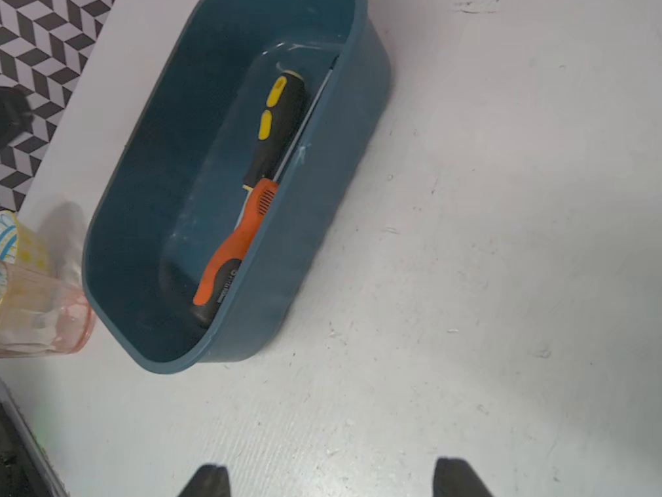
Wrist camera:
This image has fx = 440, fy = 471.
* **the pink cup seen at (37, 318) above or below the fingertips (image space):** above
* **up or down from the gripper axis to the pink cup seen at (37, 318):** down
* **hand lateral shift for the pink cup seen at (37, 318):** left 0.219 metres
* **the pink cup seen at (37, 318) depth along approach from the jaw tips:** 0.221 metres
